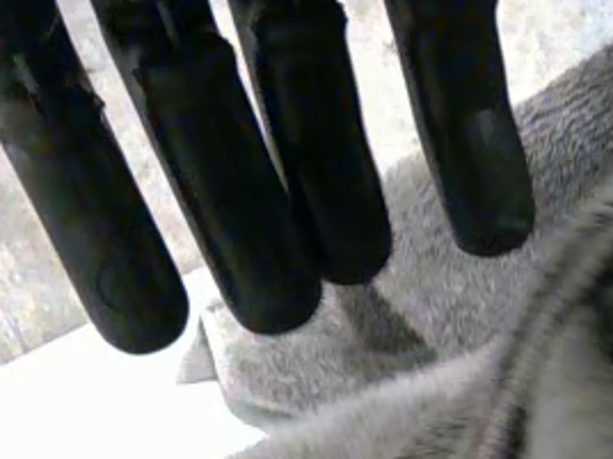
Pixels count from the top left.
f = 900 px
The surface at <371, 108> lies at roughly 832mm from the camera.
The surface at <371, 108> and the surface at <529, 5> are 233mm apart.
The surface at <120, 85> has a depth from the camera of 712mm.
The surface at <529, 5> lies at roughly 936mm from the camera.
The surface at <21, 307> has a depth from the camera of 673mm.
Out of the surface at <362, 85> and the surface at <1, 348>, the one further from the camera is the surface at <362, 85>.
